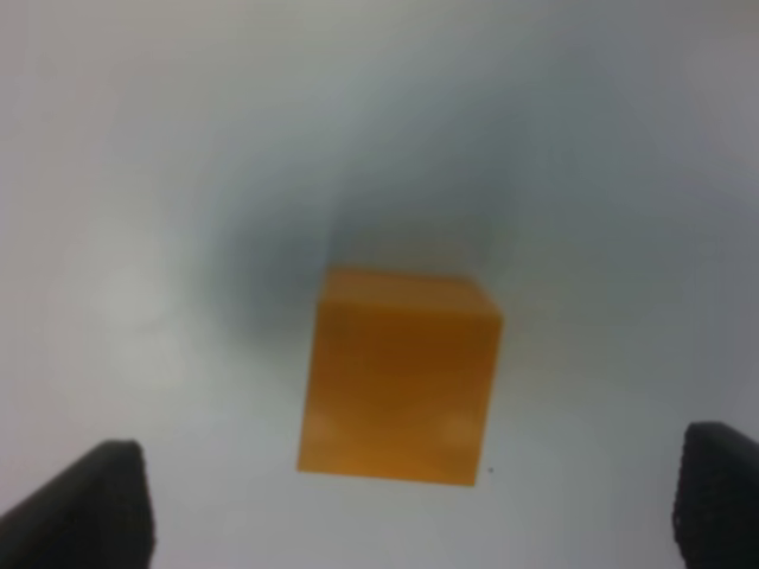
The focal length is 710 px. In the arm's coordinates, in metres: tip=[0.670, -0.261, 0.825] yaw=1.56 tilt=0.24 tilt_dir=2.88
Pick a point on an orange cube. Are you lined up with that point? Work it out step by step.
Orange cube: at (402, 377)
Spot straight below the gripper: (388, 404)
Gap right in the picture ≈ 0.003 m
Gap up in the picture ≈ 0.006 m
Picture right, in the arm's axes = (cos(yaw), sin(yaw)) = (cos(1.56), sin(1.56)) = (0.011, 1.000)
Picture up, in the arm's axes = (-sin(yaw), cos(yaw)) = (-1.000, 0.011)
Move = gap right × picture right + gap up × picture up = 0.003 × (0.011, 1.000) + 0.006 × (-1.000, 0.011) = (-0.006, 0.003) m
Target = tip + move = (0.670, -0.261) + (-0.006, 0.003) = (0.664, -0.258) m
Length of the move = √((-0.006)² + 0.003²) = 0.007 m
Lined up (within 0.02 m)? 0.007 < 0.02, so yes
